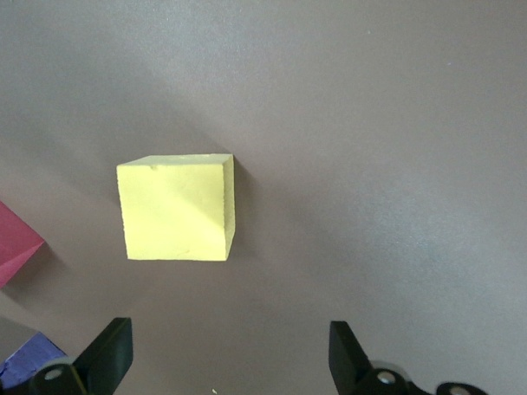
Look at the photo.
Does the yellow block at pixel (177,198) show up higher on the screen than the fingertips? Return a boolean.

True.

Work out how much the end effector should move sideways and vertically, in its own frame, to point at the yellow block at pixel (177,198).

Go 0.034 meters to the left and 0.067 meters up.

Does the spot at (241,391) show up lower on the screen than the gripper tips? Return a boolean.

True.

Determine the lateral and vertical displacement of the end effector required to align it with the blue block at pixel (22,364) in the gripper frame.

The in-plane displacement from the gripper axis to the blue block at pixel (22,364) amounts to 0.174 meters to the left and 0.069 meters down.

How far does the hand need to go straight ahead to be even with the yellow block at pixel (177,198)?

It's 0.039 meters.

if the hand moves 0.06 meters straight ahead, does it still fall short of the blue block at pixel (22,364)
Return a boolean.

true

